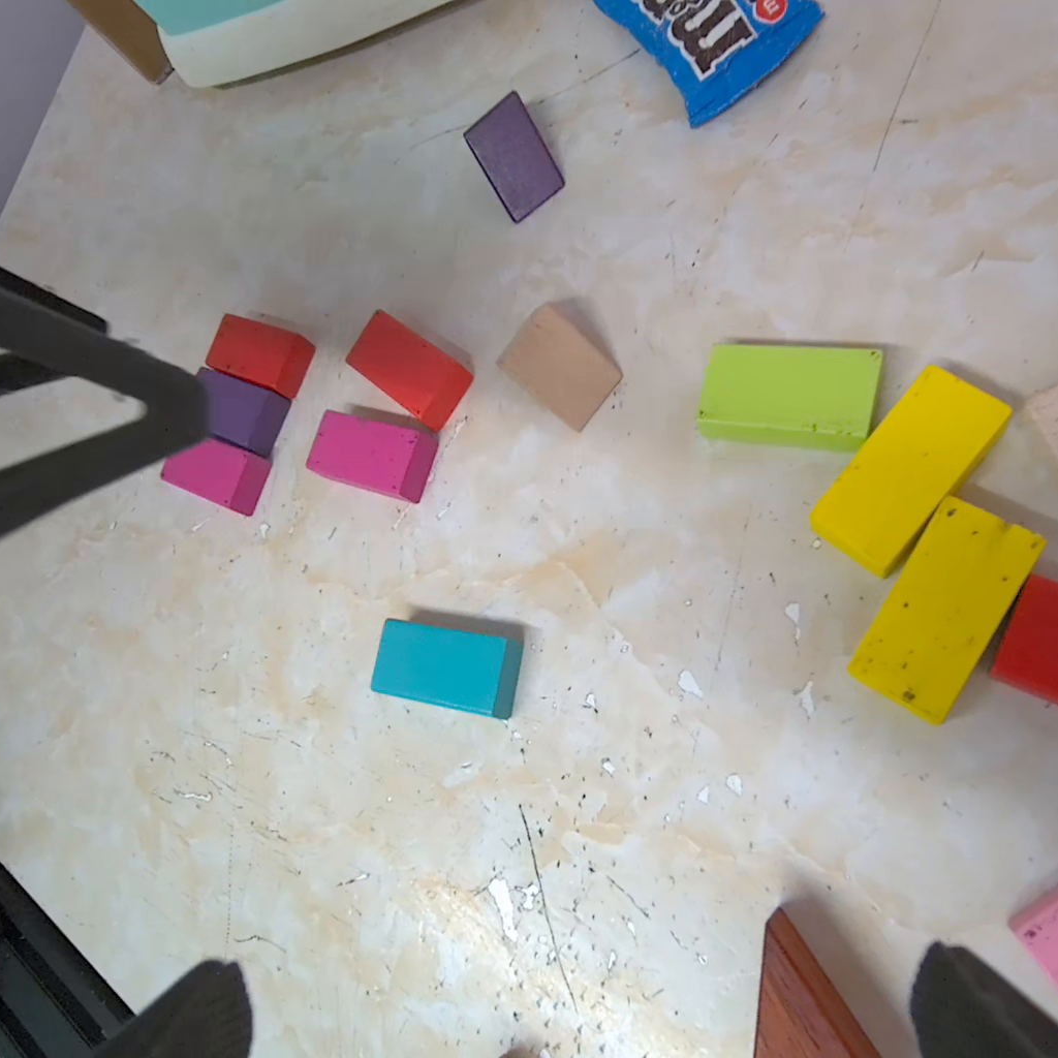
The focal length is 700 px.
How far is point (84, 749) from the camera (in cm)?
37.6
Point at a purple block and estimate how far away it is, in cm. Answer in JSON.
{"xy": [509, 148], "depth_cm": 31.6}
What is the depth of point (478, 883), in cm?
27.0
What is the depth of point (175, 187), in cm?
45.1
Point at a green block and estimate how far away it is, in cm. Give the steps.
Pixel: (784, 394)
Edges: (704, 387), (875, 401)
Size in the image = √((875 - 704)² + (401 - 387)²) = 172 px
Real size ≈ 5.9 cm
Distance from the camera = focal length × real size / size in the image = 700 × 5.9 / 172 = 24.0 cm
